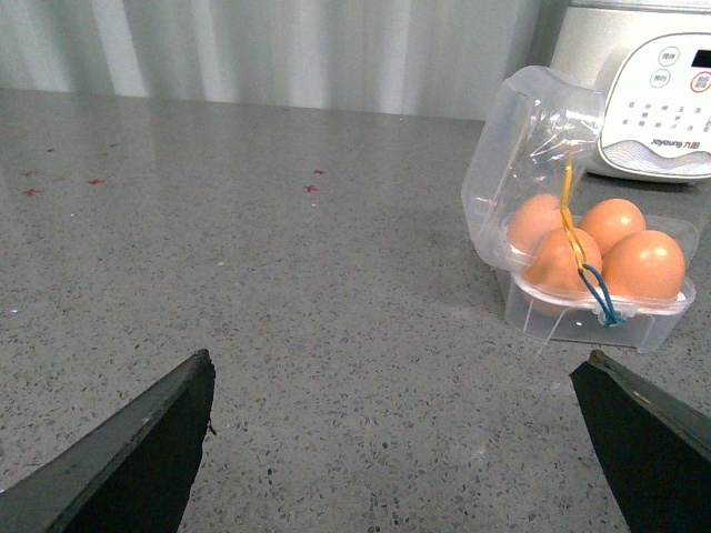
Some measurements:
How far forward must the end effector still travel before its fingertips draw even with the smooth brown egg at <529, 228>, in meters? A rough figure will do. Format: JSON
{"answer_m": 0.16}
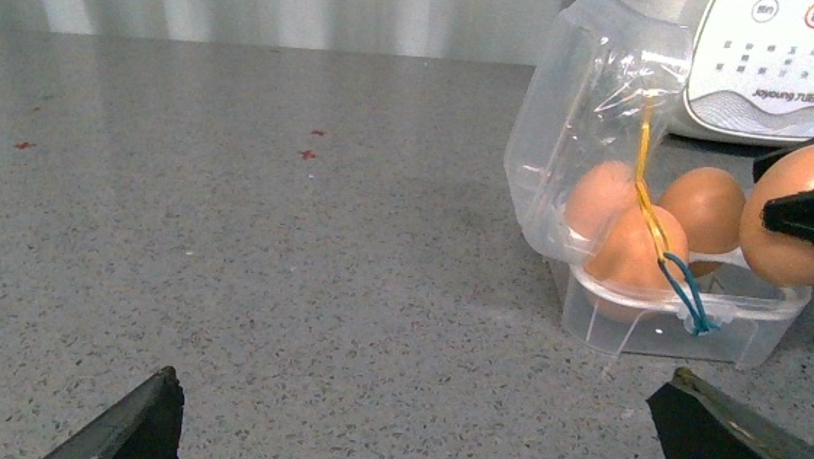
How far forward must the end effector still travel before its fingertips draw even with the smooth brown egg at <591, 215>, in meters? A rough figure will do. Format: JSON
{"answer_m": 0.15}
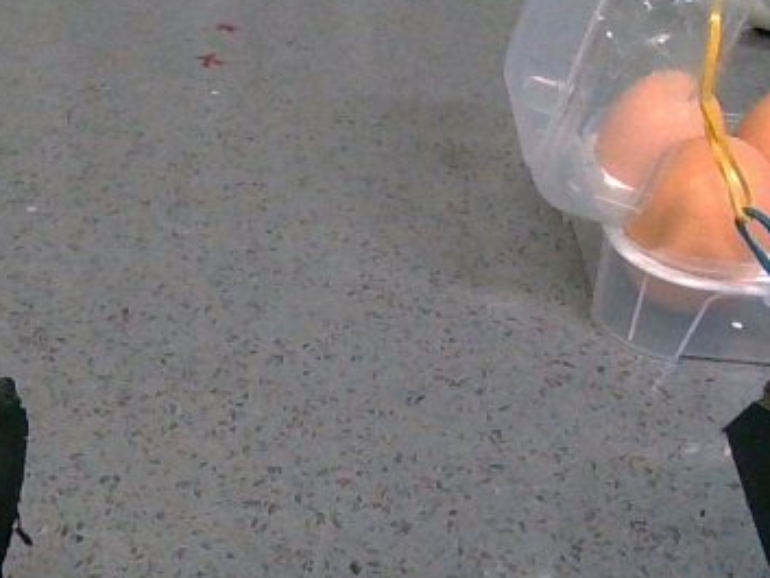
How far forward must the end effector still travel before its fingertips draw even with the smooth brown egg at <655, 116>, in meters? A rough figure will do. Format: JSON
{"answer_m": 0.17}
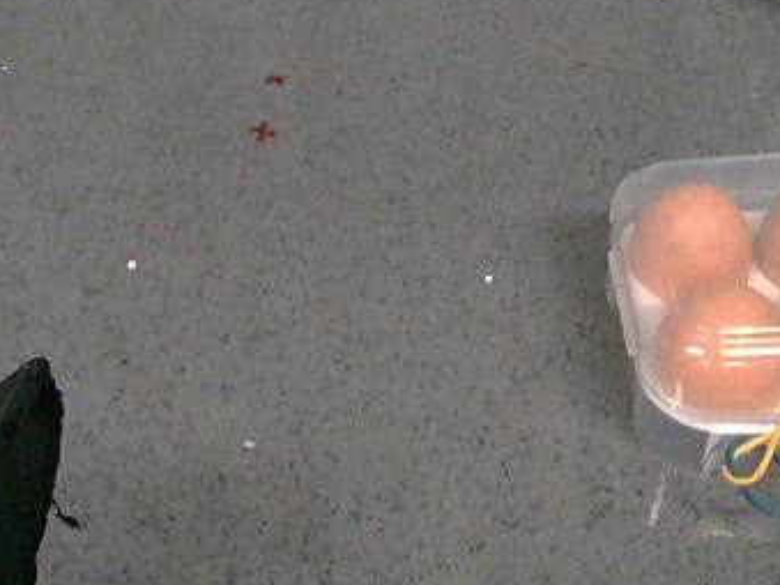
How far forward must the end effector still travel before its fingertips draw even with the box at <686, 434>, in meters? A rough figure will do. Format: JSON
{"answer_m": 0.14}
